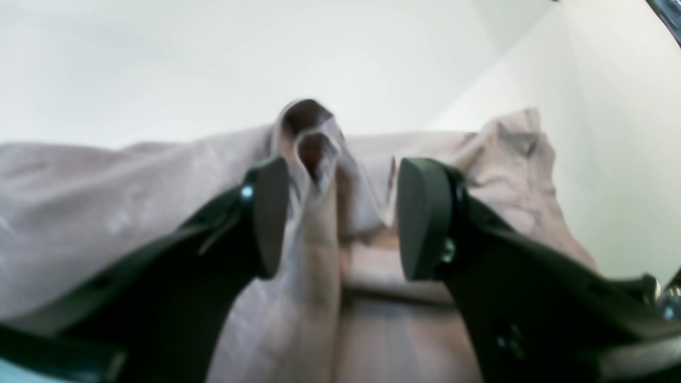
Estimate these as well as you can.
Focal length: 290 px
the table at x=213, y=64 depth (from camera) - 21.5 cm
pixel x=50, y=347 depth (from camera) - 4.0 cm
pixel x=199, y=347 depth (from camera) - 7.3 cm
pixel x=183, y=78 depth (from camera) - 20.5 cm
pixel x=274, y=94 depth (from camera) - 22.4 cm
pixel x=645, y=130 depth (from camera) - 38.0 cm
